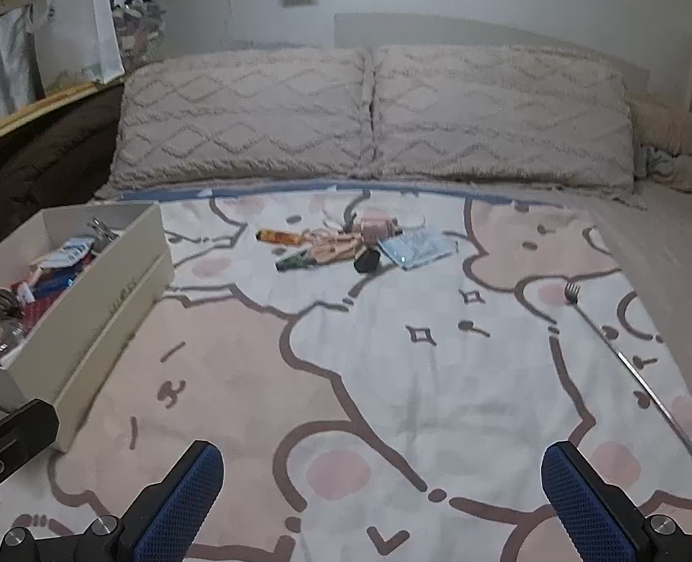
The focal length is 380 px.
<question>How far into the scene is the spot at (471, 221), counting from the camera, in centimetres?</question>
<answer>approx. 55.7 centimetres</answer>
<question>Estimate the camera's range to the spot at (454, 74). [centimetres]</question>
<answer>approx. 77.8 centimetres</answer>
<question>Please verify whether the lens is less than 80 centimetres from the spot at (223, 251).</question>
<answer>yes</answer>
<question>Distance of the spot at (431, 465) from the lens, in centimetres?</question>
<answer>approx. 25.2 centimetres</answer>
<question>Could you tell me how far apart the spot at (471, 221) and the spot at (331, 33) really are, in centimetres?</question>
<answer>approx. 98.5 centimetres</answer>
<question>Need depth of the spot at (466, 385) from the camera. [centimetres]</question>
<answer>approx. 31.4 centimetres</answer>
